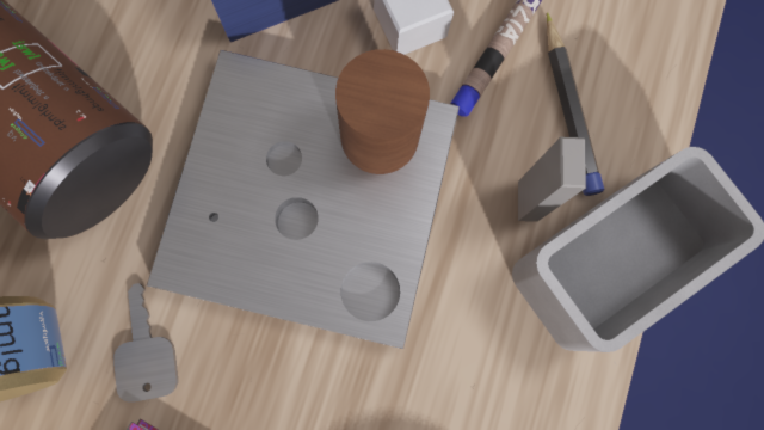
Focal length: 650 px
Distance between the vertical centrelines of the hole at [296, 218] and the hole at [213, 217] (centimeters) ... 4
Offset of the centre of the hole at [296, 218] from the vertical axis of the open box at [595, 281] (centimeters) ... 15
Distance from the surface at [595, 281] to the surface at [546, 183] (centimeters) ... 7
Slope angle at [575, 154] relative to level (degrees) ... 0
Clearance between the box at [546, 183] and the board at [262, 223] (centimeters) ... 4
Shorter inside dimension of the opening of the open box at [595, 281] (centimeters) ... 4
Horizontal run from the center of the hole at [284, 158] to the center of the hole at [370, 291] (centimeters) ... 8
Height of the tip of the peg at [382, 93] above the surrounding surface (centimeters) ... 5
